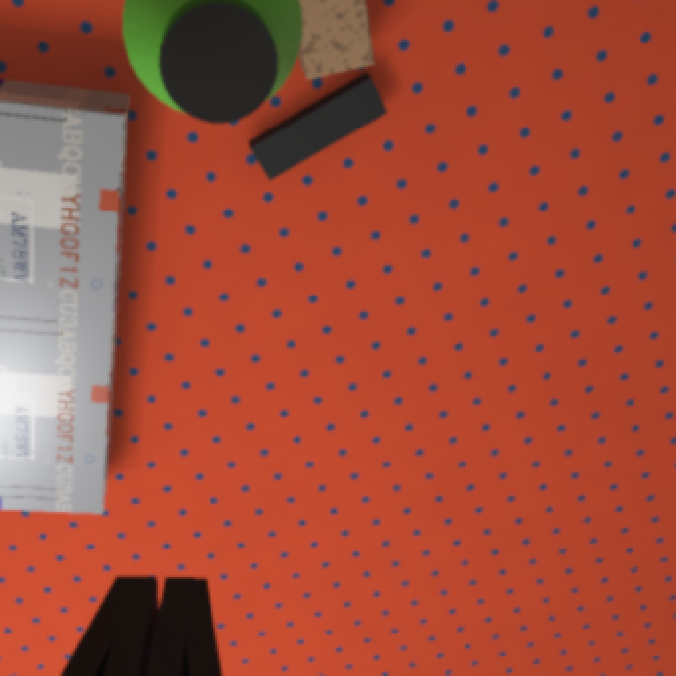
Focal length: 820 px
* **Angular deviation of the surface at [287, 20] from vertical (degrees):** 25
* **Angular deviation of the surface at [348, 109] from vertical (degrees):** 90
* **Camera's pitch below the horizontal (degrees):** 57
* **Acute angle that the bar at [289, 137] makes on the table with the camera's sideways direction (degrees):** 27
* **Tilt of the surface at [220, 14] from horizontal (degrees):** 1
